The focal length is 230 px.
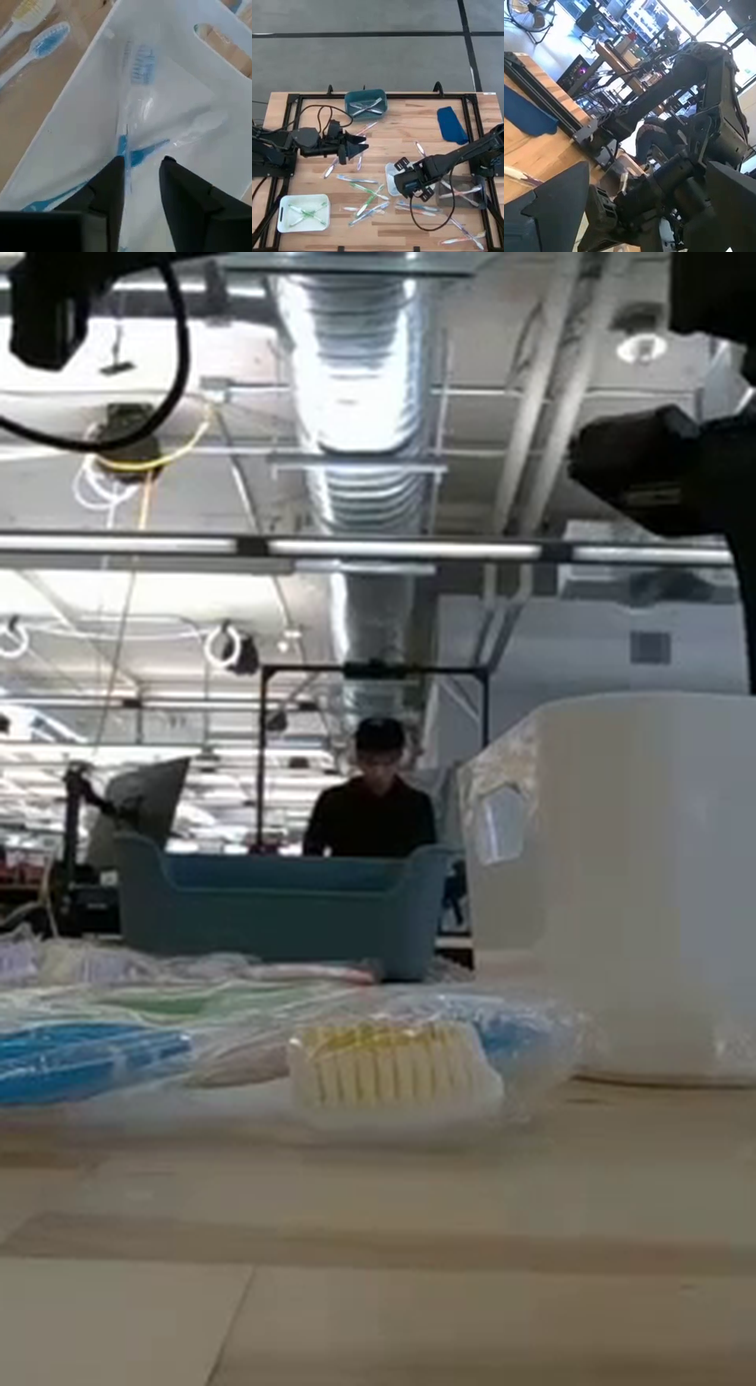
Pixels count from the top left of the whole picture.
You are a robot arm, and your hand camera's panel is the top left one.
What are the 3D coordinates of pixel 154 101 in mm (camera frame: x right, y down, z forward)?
(23, -19, 178)

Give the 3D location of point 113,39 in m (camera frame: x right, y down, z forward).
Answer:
(-0.009, -0.061, 0.160)

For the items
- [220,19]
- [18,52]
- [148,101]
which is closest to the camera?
[220,19]

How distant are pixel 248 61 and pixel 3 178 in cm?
22.2

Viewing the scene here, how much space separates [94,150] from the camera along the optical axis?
0.175 metres

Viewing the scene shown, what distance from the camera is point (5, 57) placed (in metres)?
0.153

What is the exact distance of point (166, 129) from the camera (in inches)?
7.33

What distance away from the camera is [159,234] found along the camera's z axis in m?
0.213

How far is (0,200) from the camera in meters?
0.168

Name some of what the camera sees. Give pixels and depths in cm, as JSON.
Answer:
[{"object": "blue-and-white wrapped toothbrush", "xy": [131, 105], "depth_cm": 17.5}]

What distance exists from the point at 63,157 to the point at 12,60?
77mm

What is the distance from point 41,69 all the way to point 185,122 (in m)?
0.119

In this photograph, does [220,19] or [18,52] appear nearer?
[220,19]

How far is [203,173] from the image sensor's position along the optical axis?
20.9cm

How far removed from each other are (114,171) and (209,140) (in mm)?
142

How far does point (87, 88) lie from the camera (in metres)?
0.166

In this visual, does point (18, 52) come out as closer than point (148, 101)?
Yes

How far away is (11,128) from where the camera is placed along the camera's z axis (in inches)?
6.42
